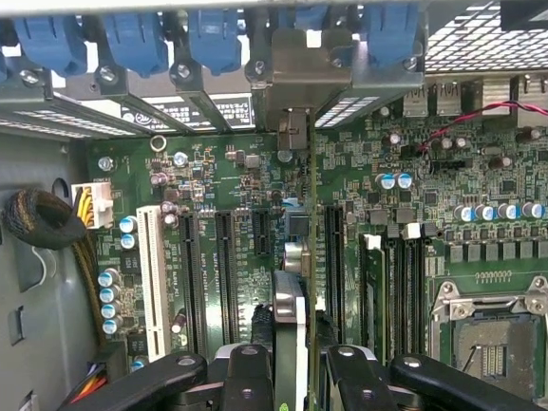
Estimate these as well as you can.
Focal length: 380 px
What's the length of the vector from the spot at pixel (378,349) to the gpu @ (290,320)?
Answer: 10.4 centimeters
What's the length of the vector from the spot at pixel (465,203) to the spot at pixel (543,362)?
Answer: 11.1 centimeters
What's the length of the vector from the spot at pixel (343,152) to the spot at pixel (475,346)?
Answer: 14.1 centimeters
